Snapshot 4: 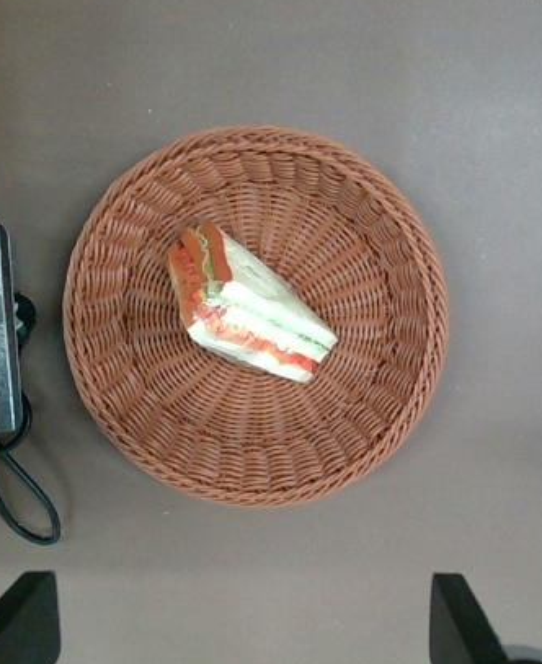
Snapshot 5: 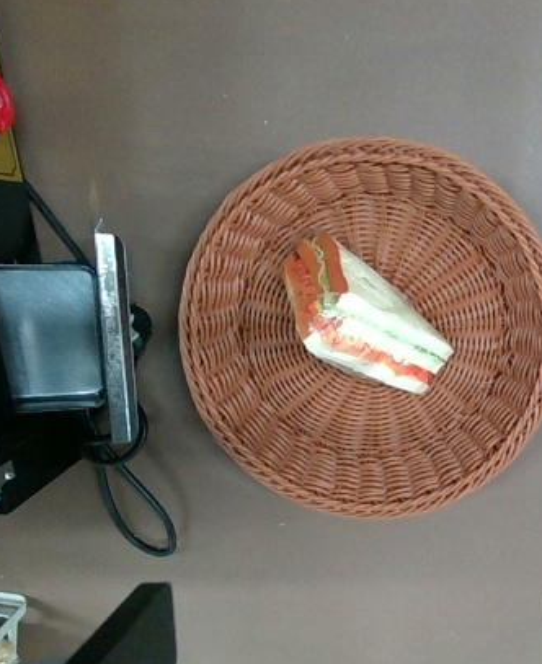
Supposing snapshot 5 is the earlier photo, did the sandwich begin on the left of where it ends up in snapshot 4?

No

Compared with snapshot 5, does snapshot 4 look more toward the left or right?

Right

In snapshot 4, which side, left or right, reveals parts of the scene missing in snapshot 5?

Right

